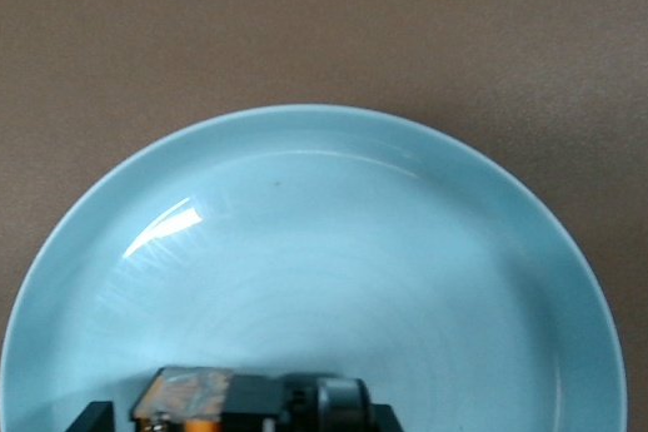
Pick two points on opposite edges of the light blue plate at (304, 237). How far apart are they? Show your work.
Real size ~ 17.4 cm
Edges: (7, 332), (610, 318)
Size in pixels = sqrt((610 - 7)**2 + (332 - 318)**2) = 603 px
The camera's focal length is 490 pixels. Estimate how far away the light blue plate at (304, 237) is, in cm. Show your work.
Distance from the camera = focal length * real size / size in pixels = 490 * 17.4 / 603 = 14.1 cm
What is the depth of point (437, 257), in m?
0.147
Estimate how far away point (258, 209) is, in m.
0.149
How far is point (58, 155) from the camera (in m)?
0.157
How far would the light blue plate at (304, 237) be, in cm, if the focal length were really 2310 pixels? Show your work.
Distance from the camera = focal length * real size / size in pixels = 2310 * 17.4 / 603 = 66.7 cm
